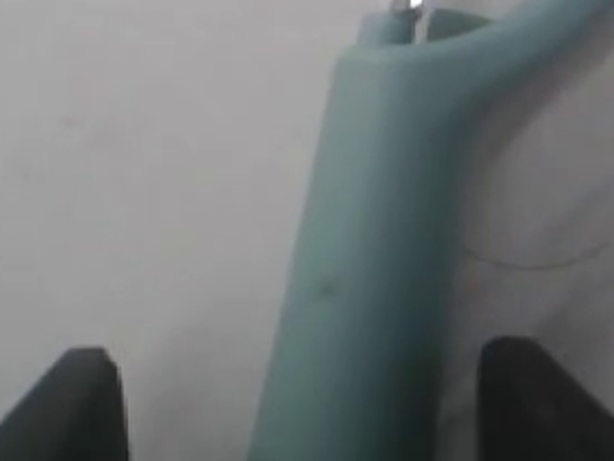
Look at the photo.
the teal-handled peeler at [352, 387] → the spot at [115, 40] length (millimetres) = 52
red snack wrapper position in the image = Not in this picture
